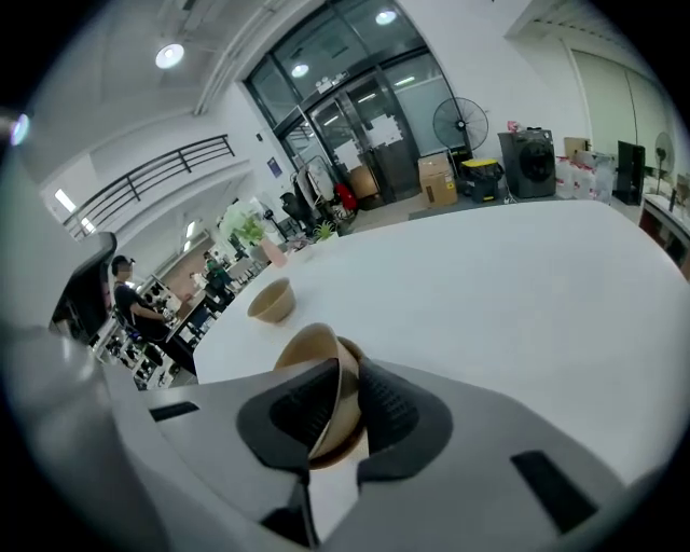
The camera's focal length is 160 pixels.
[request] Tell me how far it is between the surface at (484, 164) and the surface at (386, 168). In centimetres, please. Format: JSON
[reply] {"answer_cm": 197}
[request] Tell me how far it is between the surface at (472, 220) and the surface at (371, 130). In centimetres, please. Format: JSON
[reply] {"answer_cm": 354}
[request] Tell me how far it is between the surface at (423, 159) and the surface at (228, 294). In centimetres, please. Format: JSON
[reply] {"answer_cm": 492}
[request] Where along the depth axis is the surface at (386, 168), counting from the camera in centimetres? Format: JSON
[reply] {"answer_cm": 295}
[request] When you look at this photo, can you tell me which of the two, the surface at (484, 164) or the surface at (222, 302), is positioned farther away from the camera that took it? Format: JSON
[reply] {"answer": "surface at (222, 302)"}
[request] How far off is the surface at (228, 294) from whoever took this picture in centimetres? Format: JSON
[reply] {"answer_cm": 330}
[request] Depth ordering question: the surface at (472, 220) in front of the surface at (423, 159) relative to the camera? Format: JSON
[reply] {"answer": true}
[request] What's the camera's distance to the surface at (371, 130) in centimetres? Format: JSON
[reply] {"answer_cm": 251}
